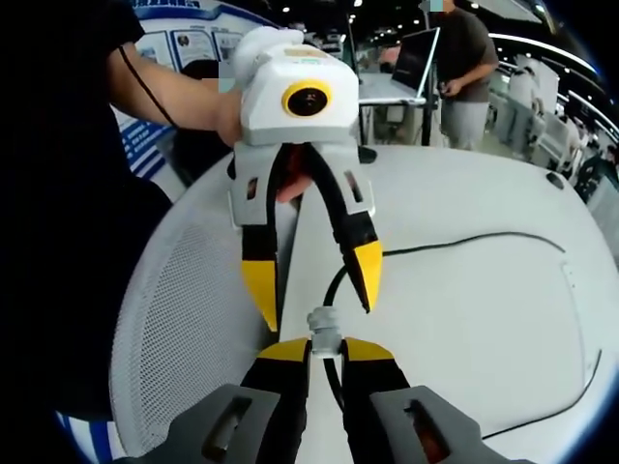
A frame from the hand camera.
(1) Estimate the real-world distance between the spot at (363, 334) and the spot at (307, 89).
Solution: 24.6 centimeters
(2) Compute the depth of the spot at (307, 89) in camera coordinates.
Solution: 8.4 centimeters
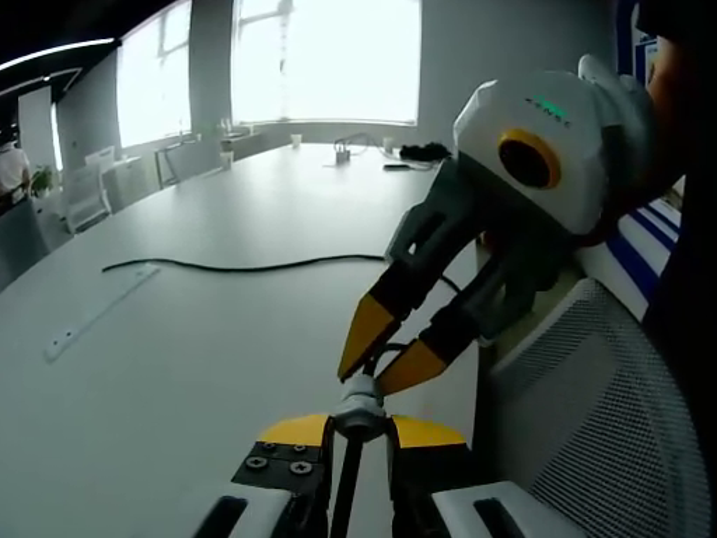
(3) Estimate the real-world distance between the spot at (311, 195) and the spot at (472, 428).
Solution: 76.2 centimeters
(4) Compute the depth of the spot at (569, 132) in camera coordinates.
Solution: 7.2 centimeters
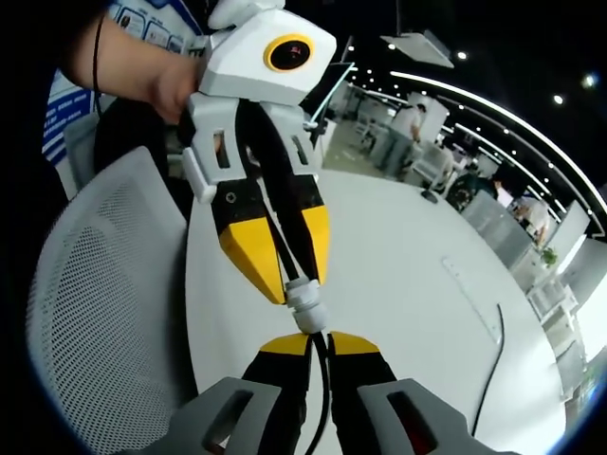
(5) Estimate the real-world distance between the spot at (393, 186) and the spot at (456, 102).
Solution: 507.7 centimeters
(6) Compute the depth of the spot at (242, 73) in camera coordinates.
Solution: 8.0 centimeters
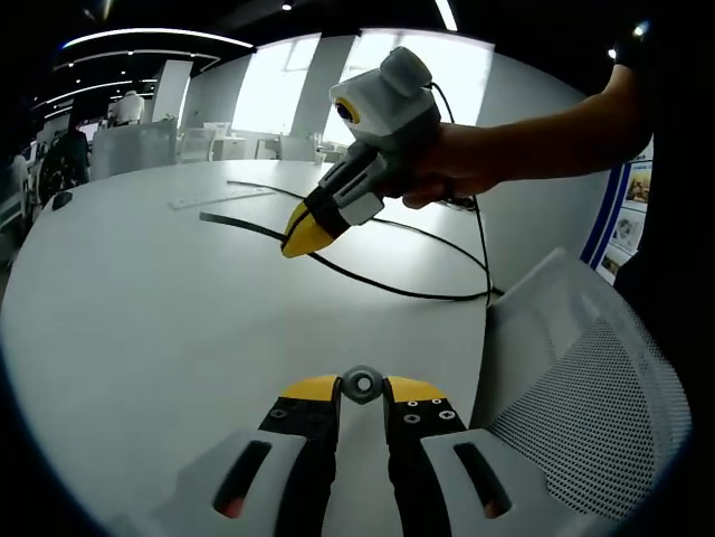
(7) Estimate the real-world distance between the spot at (207, 299) and the spot at (448, 314).
Solution: 30.4 centimeters
(8) Compute the depth of the spot at (207, 299) in camera coordinates.
Solution: 20.9 centimeters
